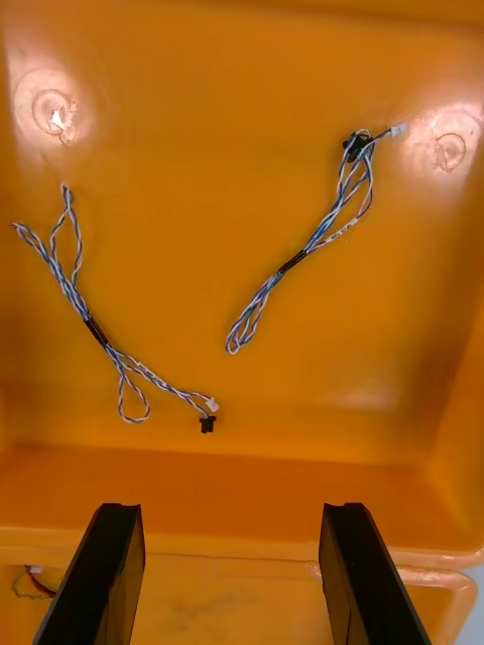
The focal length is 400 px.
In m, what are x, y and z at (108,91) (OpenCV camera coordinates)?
(-0.063, -0.116, 0.198)

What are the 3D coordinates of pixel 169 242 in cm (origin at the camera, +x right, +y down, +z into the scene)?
(-3.6, -4.5, 22.6)

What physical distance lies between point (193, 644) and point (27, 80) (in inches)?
18.05

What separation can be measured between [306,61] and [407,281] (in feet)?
0.435

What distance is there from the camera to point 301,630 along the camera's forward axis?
1.183ft

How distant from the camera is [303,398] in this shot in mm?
268

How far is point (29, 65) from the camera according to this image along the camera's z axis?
194 mm

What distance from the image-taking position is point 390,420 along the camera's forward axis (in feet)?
0.907

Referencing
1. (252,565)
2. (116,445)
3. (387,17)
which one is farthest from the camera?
(116,445)

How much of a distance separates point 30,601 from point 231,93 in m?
0.419

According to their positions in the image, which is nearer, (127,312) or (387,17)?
(387,17)

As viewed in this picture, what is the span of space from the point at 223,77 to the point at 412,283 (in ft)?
0.512

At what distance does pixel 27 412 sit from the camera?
27.0 centimetres

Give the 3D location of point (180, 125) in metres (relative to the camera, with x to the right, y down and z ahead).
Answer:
(-0.027, -0.102, 0.205)

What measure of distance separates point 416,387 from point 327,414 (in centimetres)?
6.3

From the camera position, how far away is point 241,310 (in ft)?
0.797

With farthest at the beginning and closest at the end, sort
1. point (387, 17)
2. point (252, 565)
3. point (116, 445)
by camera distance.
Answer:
1. point (116, 445)
2. point (252, 565)
3. point (387, 17)

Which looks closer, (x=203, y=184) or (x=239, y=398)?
(x=203, y=184)

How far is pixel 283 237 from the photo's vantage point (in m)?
0.227

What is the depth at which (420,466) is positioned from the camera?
0.289 meters

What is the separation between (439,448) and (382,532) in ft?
0.254

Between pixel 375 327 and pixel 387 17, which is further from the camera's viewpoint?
pixel 375 327

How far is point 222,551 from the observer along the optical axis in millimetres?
231
